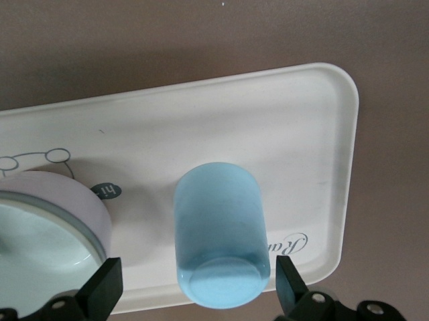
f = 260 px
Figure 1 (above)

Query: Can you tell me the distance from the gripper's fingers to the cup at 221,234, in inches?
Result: around 1.2 inches
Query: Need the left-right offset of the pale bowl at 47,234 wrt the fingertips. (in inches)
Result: 5.1 inches to the left
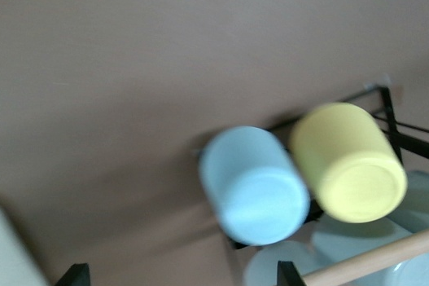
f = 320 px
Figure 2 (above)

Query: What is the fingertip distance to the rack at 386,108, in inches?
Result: around 12.7 inches
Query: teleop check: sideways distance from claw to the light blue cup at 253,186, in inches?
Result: 1.8 inches to the right
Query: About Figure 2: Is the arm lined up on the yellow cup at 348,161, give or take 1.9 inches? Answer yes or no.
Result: no
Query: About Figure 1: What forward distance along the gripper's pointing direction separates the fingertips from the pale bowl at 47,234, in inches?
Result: around 1.8 inches
